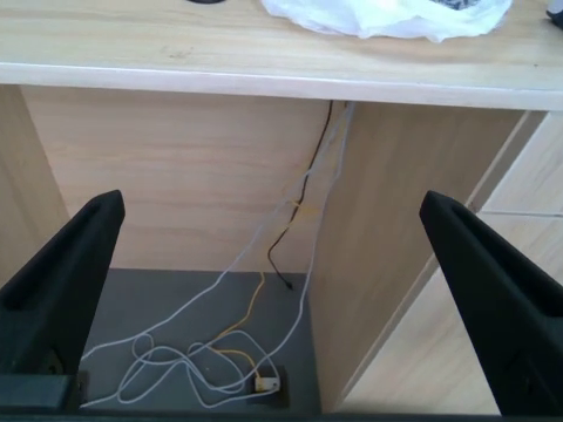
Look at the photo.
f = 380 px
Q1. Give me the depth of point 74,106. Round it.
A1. 0.90 m

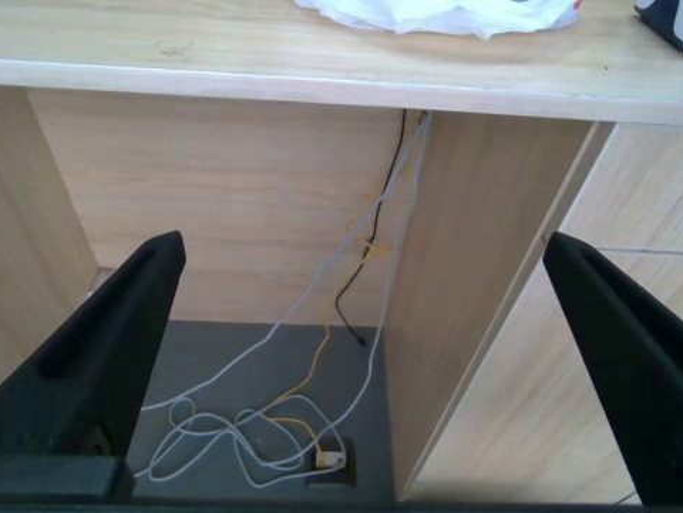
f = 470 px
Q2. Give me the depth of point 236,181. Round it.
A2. 1.03 m

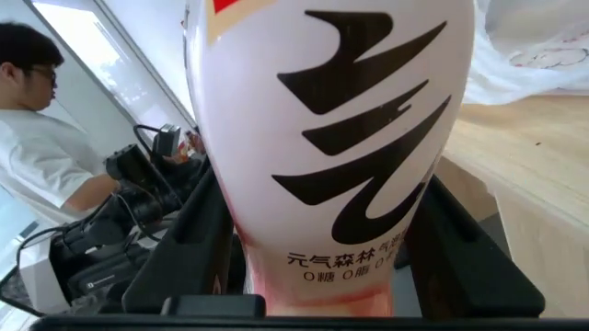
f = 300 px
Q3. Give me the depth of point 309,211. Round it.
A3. 0.07 m

